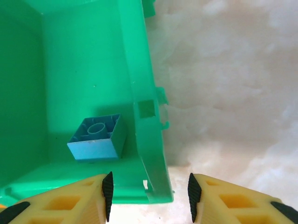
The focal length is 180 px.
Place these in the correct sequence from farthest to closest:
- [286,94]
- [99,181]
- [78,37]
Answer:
[78,37] → [286,94] → [99,181]

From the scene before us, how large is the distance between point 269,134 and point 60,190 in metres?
0.140

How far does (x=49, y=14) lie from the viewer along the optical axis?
0.568ft

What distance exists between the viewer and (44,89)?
0.167 m

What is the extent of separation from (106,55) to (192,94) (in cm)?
8.1

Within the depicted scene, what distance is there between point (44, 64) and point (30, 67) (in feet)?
0.059

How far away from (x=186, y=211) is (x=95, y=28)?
17.3 centimetres

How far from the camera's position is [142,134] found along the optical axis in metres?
0.074

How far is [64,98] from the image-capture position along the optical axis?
0.165 meters

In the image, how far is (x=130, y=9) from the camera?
77 millimetres

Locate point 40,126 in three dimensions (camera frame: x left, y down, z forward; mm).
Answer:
(94, 11, 158)

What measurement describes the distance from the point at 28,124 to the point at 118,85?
78 millimetres

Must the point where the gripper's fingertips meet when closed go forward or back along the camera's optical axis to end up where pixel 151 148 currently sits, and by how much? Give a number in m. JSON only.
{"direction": "back", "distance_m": 0.018}

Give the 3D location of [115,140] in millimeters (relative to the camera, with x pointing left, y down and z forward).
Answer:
(23, 18, 125)

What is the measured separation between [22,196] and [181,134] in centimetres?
12.1

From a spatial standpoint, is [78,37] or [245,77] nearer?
[245,77]

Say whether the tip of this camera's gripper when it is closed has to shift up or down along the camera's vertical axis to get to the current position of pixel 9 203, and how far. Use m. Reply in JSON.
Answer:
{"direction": "down", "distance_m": 0.026}

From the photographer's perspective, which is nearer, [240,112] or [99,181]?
[99,181]

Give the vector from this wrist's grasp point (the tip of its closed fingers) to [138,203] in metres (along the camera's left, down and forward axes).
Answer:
(0.007, 0.022, 0.025)

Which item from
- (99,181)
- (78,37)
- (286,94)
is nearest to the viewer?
(99,181)

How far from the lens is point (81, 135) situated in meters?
0.132

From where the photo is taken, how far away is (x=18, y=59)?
14.3 centimetres

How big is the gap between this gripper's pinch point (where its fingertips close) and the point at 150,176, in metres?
0.005

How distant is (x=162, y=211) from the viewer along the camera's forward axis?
5.76 inches

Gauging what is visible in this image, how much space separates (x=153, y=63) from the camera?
155mm

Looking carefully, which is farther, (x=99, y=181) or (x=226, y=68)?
(x=226, y=68)

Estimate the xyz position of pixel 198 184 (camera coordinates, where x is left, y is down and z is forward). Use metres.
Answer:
(-0.021, 0.030, 0.078)
